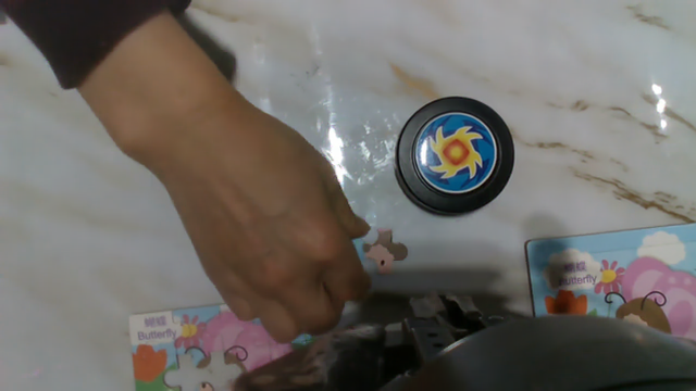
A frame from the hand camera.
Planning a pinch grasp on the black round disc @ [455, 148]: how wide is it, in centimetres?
Somewhere near 7 cm.
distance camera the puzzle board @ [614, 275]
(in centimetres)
Estimated at 33 cm.
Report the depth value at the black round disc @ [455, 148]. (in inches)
About 12 in from the camera.
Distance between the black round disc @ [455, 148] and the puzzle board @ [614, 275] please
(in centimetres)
Straight line: 14 cm.
